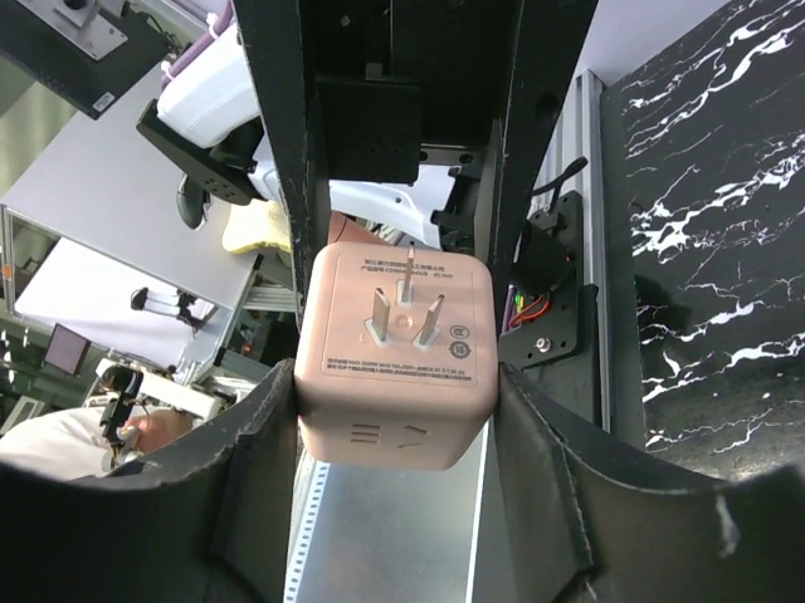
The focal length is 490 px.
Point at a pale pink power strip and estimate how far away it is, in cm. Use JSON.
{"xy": [395, 373], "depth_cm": 12.7}
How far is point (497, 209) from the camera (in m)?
0.162
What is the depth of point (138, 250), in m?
2.039
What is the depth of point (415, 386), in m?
0.126
